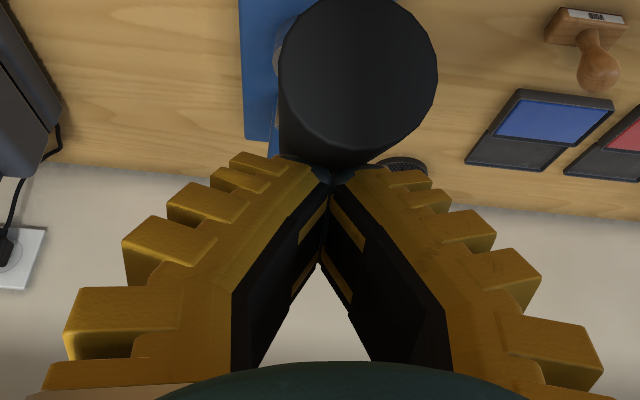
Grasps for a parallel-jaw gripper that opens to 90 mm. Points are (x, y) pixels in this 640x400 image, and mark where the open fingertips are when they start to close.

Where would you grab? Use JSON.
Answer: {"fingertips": [[559, 52], [627, 63]]}

